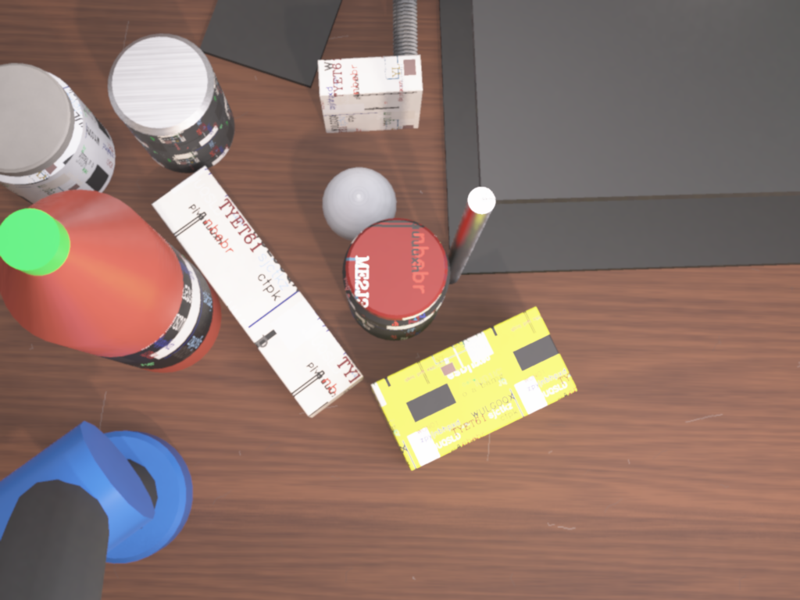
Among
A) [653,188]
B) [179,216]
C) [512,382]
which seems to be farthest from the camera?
[179,216]

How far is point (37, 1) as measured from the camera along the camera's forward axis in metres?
0.828

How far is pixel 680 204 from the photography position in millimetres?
805

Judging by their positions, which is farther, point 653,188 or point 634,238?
point 634,238

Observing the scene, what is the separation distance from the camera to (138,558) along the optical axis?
0.739m

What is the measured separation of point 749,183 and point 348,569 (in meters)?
0.415

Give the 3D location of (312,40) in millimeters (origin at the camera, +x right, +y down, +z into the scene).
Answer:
(-71, -210, 822)

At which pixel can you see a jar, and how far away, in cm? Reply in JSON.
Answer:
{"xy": [395, 278], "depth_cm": 67.0}

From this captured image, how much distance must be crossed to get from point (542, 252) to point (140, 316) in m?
0.347

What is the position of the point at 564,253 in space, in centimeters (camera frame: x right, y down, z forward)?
(12.9, -3.6, 79.8)

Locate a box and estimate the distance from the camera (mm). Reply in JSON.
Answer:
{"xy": [258, 291], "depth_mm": 763}

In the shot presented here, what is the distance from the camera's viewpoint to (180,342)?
2.270 feet

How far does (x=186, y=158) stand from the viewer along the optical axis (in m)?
0.768

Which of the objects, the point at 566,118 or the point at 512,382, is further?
the point at 512,382

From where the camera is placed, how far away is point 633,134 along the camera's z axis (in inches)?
21.95

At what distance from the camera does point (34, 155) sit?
0.694 m

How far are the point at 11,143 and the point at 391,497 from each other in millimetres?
375

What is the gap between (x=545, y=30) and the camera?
56.5 centimetres

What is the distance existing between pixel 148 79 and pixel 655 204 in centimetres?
39.7
